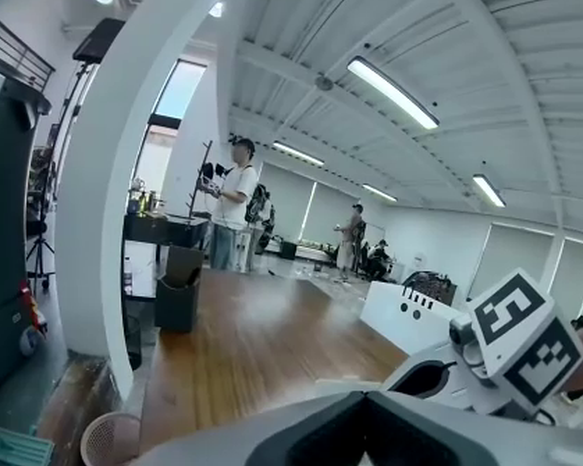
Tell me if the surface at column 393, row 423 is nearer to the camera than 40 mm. No.
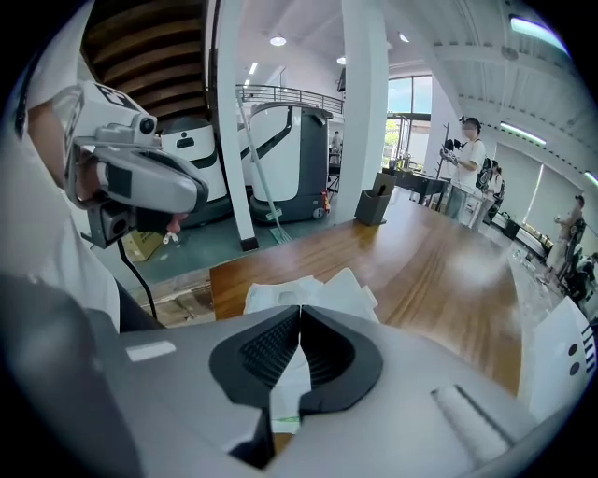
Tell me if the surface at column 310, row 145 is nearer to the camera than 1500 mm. Yes.
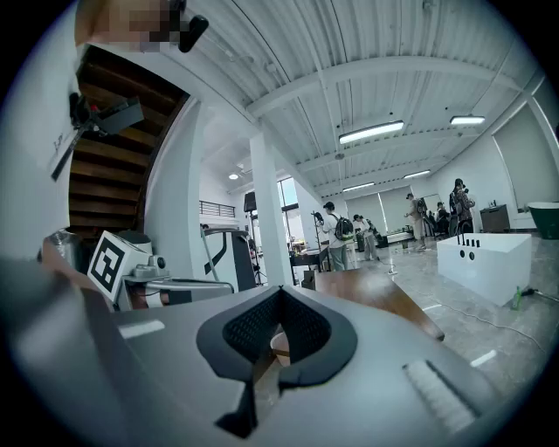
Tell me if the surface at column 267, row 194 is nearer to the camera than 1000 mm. No.
